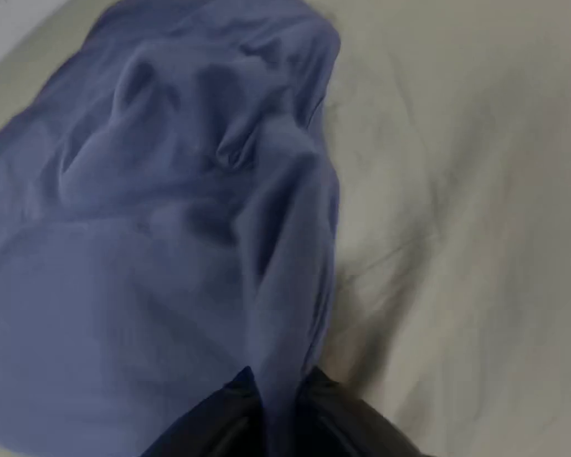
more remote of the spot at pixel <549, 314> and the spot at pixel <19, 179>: spot at pixel <19, 179>
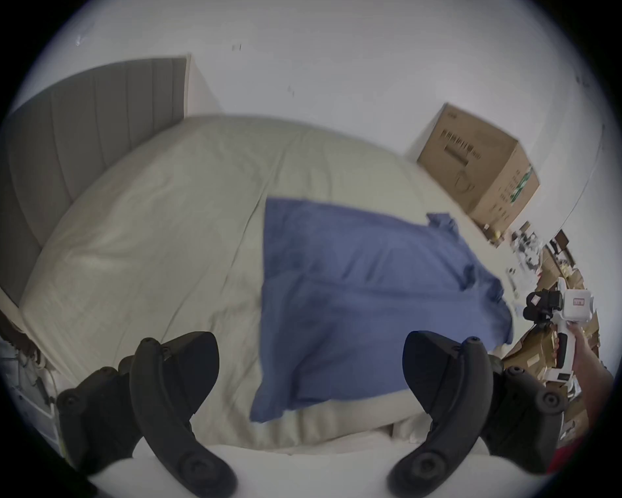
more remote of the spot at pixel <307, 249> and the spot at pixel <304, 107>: spot at pixel <304, 107>
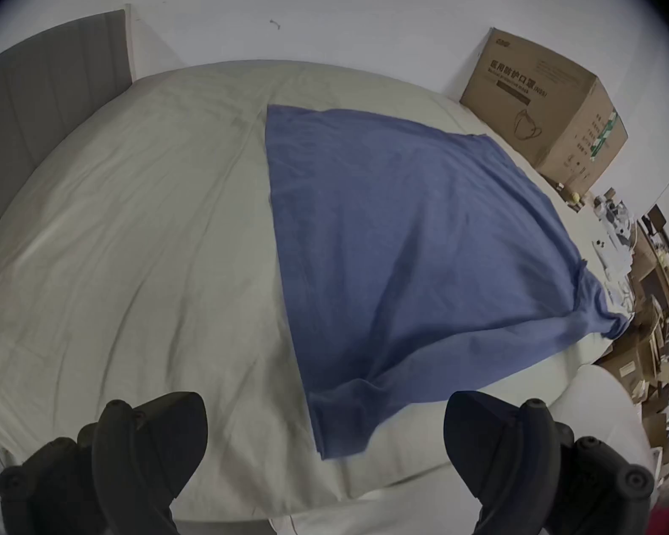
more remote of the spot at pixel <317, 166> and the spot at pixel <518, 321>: spot at pixel <317, 166>
